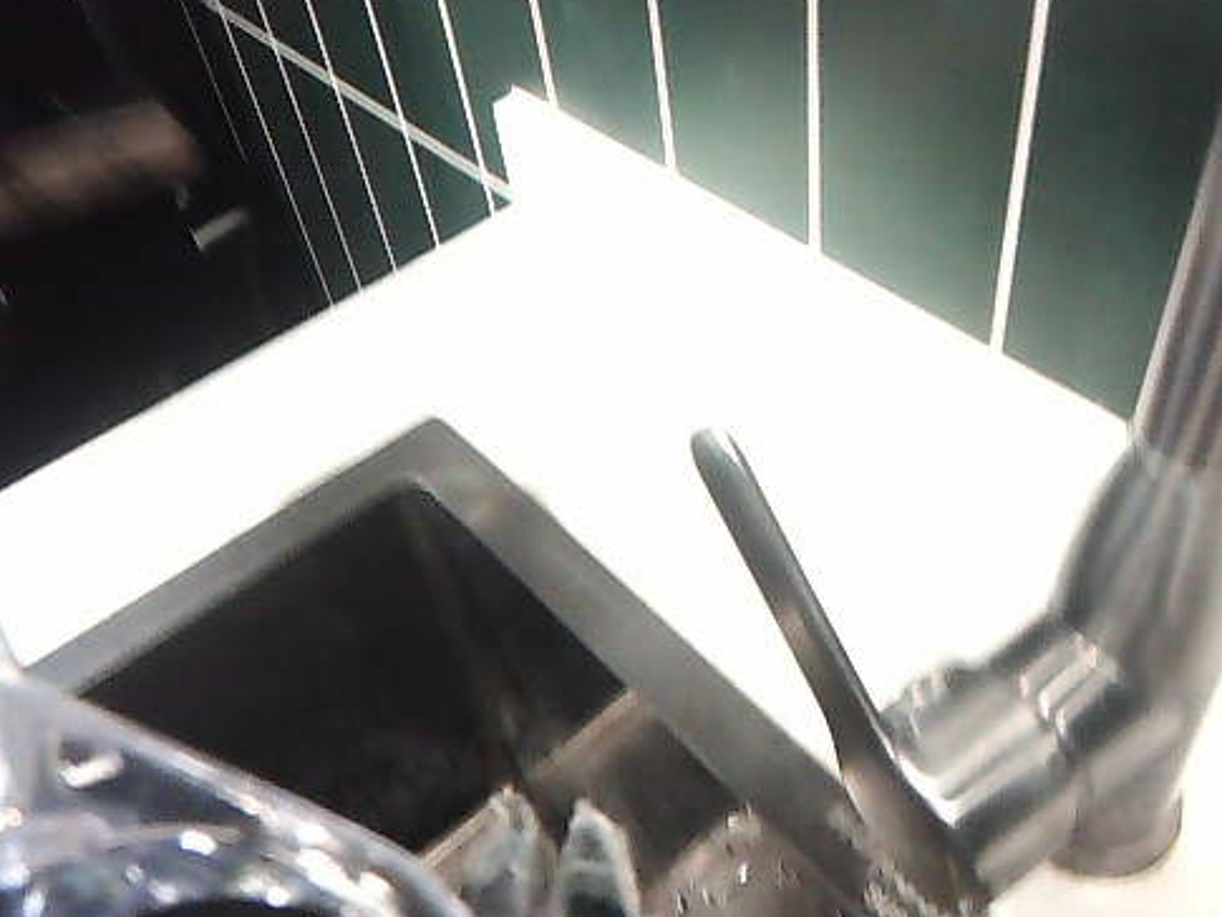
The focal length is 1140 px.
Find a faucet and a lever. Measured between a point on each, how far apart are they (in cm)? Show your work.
Faucet: at (1031, 757), depth: about 23.5 cm
Lever: at (890, 789), depth: about 23.4 cm
Gap in the image plane: about 3.0 cm
Depth gap = 23.5 - 23.4 = 0.1 cm
Total distance = sqrt(gap in the image plane^2 + depth gap^2) = sqrt(3.0^2 + 0.1^2) = 3.0 cm
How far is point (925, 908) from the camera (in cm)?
29.7
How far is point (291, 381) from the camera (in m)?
0.49
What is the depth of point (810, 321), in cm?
42.4
